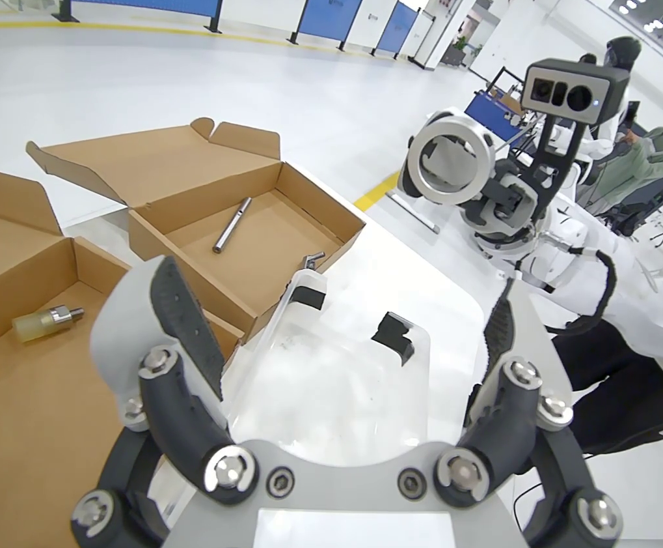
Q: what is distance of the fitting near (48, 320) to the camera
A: 0.304 metres
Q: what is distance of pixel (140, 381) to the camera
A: 0.074 metres
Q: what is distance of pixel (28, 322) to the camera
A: 0.294 metres
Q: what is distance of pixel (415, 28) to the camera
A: 5.206 metres
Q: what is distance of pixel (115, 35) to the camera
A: 2.212 metres
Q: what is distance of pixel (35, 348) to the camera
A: 0.300 metres
